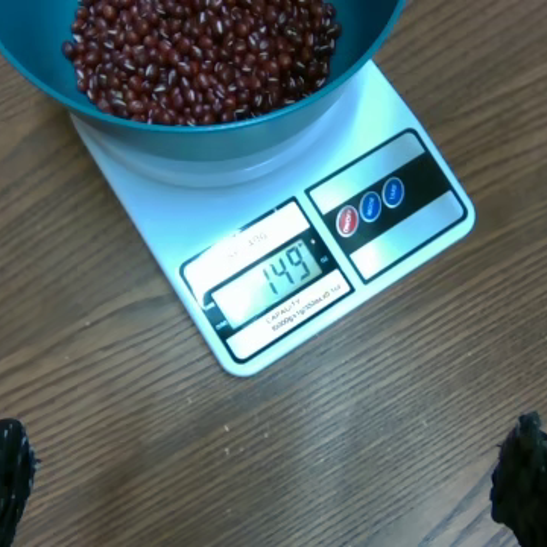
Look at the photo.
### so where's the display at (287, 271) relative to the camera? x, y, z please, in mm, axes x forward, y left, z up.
(242, -6, 2)

